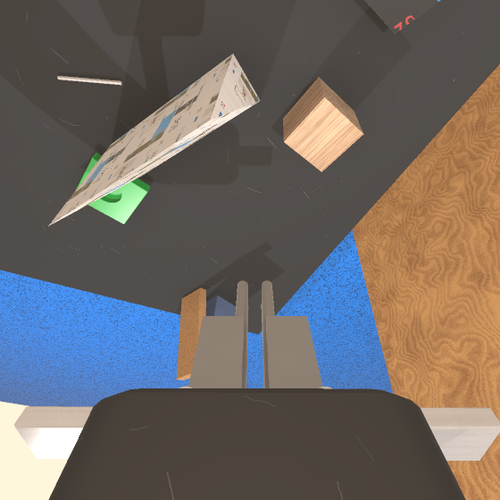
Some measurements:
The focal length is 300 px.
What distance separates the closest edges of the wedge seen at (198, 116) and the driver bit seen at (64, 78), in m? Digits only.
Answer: 0.031
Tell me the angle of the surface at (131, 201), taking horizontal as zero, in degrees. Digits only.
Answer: 0
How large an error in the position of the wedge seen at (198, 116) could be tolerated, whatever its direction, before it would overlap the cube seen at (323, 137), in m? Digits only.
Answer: 0.025
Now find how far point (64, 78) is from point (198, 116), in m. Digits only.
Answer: 0.164
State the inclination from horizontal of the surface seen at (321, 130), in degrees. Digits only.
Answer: 0
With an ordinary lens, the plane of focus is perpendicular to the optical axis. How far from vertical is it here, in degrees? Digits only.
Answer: 43
